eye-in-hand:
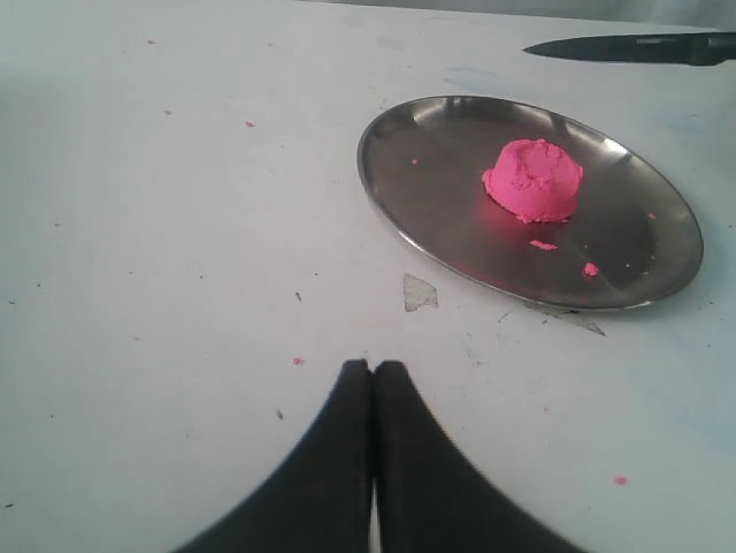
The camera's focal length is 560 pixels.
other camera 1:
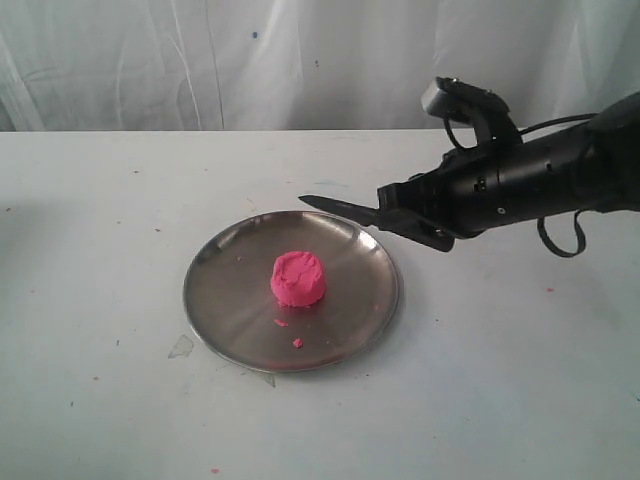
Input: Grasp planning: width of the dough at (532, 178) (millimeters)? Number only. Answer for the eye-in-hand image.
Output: 70
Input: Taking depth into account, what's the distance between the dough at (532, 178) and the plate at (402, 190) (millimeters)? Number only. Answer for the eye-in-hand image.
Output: 94
